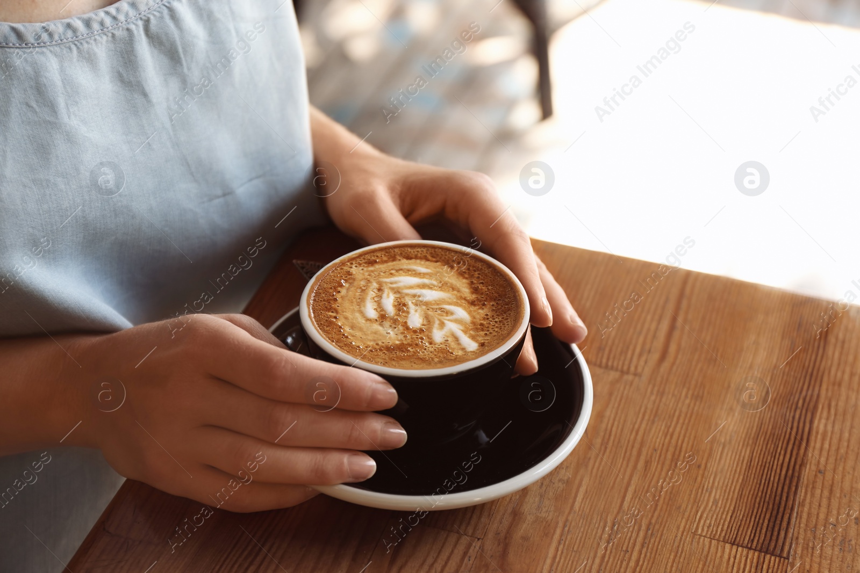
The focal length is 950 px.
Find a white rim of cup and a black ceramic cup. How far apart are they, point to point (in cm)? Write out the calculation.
White rim of cup: at (407, 371), depth ≈ 39.6 cm
Black ceramic cup: at (432, 386), depth ≈ 40.0 cm
Gap across the image ≈ 1.3 cm
Depth gap = 40.0 − 39.6 = 0.4 cm
Straight-line distance = √(gap across the image² + depth gap²) = √(1.3² + 0.4²) = 1.4 cm
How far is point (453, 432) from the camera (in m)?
0.43
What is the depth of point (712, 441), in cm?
43.4
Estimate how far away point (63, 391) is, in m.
0.44
